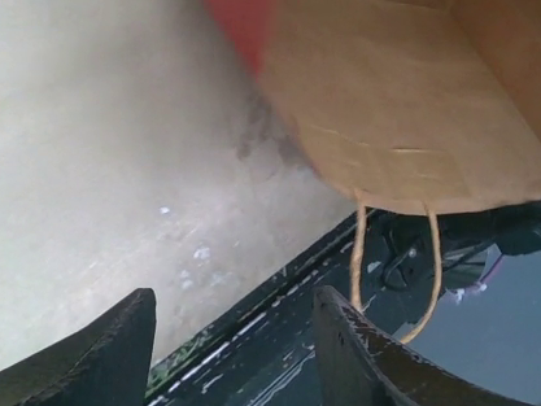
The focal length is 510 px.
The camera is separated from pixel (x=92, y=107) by 33.0 centimeters.
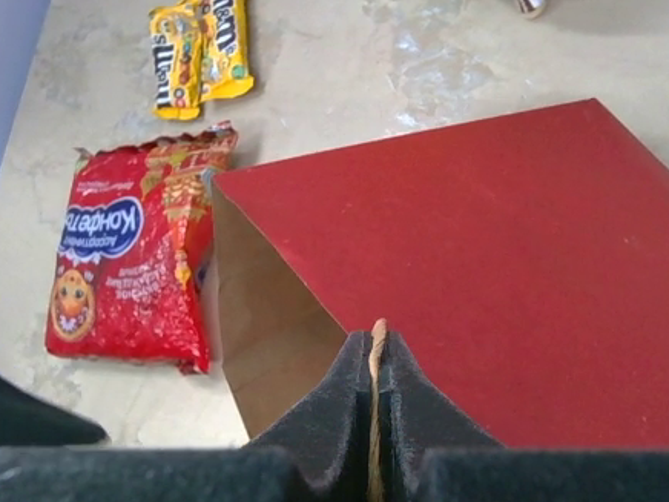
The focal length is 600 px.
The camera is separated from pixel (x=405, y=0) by 55.5 centimeters.
